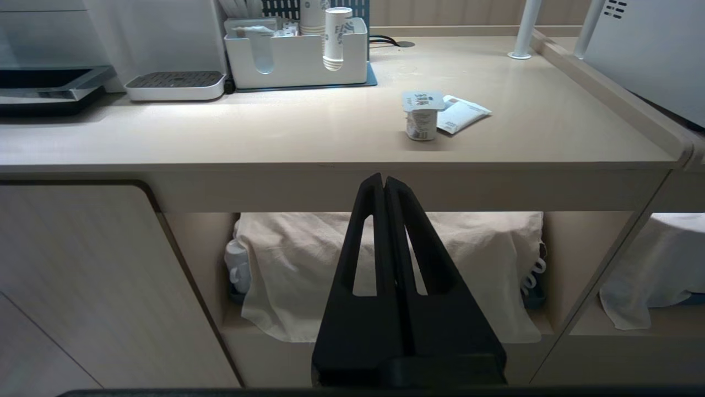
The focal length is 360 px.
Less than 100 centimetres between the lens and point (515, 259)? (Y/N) Y
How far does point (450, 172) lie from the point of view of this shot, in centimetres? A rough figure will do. ~53 centimetres
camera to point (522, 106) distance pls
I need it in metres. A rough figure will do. ~0.67 metres
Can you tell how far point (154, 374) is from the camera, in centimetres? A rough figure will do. ~97 centimetres
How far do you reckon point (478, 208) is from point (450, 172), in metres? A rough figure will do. ~0.09 metres
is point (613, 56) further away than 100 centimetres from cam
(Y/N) N
